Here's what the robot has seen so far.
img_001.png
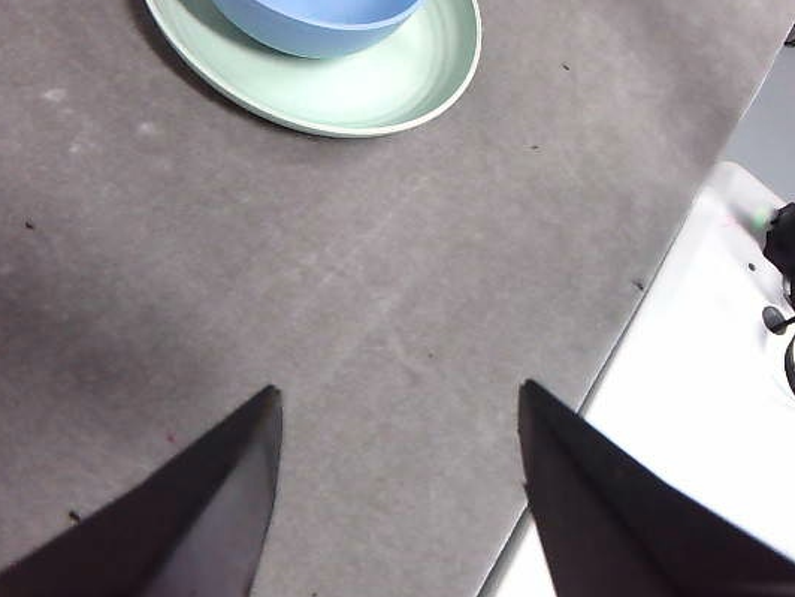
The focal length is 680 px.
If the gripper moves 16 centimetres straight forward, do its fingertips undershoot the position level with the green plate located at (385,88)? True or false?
True.
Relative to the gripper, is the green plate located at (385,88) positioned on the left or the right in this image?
Left.
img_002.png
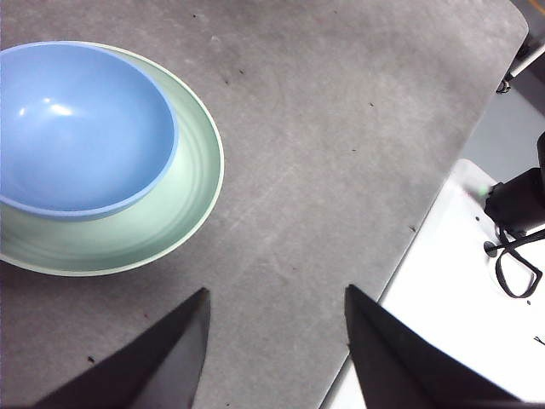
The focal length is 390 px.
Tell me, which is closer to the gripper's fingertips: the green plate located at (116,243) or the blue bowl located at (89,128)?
The green plate.
